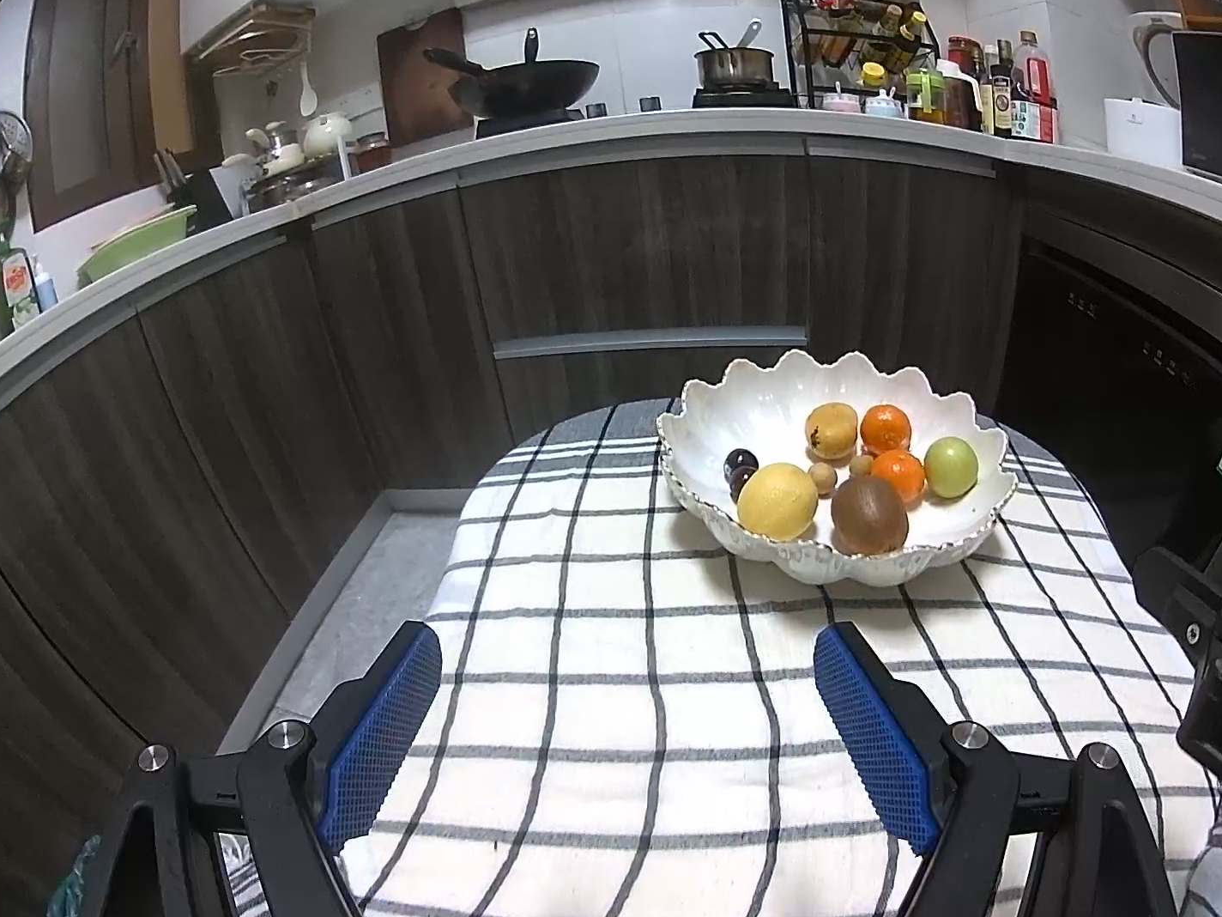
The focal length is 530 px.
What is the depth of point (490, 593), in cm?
36.9
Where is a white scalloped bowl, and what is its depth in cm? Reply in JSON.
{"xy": [754, 410], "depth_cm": 48.1}
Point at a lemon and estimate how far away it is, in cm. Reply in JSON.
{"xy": [778, 500], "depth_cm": 34.3}
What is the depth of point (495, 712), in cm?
28.7
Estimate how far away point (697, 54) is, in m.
0.811
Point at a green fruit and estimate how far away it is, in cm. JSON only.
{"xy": [950, 461], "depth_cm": 35.3}
